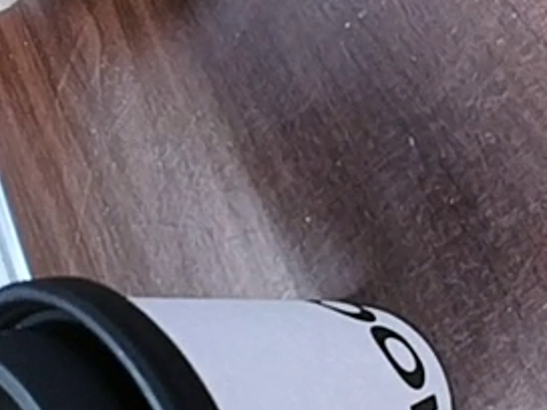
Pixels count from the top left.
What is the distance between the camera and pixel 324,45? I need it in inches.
8.3 inches
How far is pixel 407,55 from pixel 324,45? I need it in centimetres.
3.0 centimetres
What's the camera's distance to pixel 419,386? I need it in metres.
0.165 metres
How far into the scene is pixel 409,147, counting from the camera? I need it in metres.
0.192 metres
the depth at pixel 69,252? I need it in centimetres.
28.8 centimetres
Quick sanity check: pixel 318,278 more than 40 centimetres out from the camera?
no
